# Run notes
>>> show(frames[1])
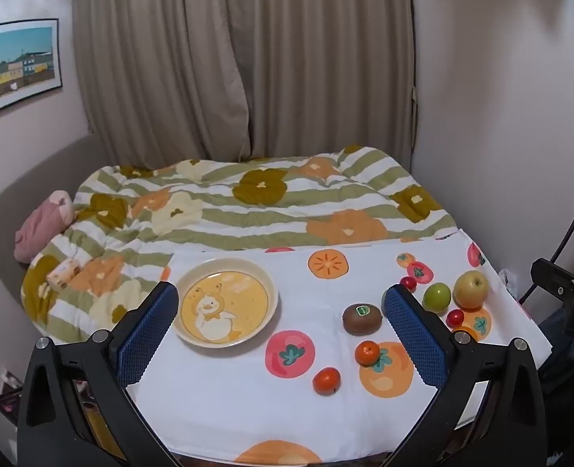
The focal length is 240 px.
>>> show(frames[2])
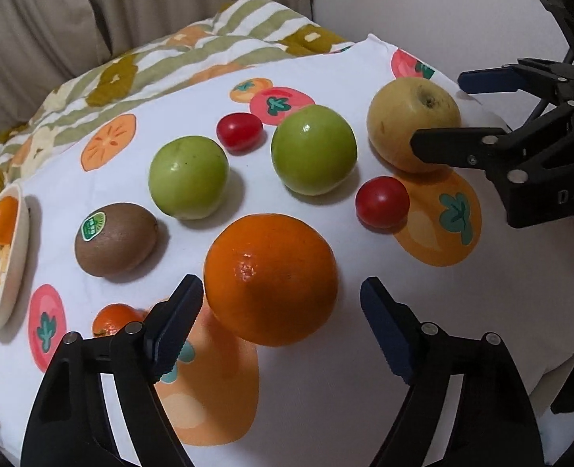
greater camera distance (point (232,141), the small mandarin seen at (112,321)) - Point (232,141)
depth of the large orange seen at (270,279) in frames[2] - 8.8 centimetres
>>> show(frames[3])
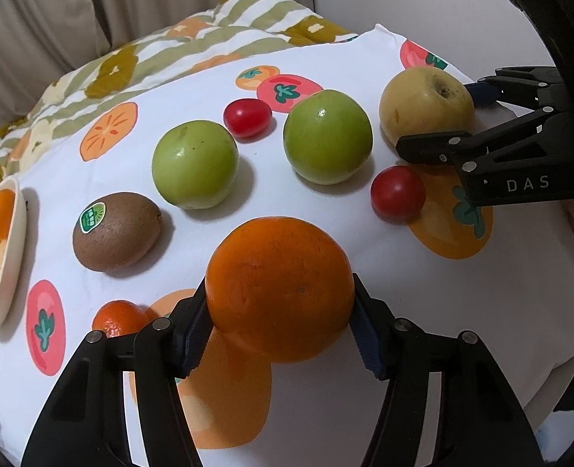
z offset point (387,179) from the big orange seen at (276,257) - 4.5 centimetres
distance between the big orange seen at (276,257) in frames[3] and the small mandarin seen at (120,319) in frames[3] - 8.9 centimetres
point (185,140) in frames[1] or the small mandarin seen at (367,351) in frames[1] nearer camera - The small mandarin seen at (367,351) in frames[1]
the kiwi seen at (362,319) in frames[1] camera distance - 34.5 centimetres
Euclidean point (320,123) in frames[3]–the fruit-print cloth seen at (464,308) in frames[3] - 13.7 centimetres
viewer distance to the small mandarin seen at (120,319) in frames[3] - 9.7 centimetres
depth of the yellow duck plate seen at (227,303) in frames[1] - 41.8 centimetres
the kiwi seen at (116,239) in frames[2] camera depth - 11.8 centimetres
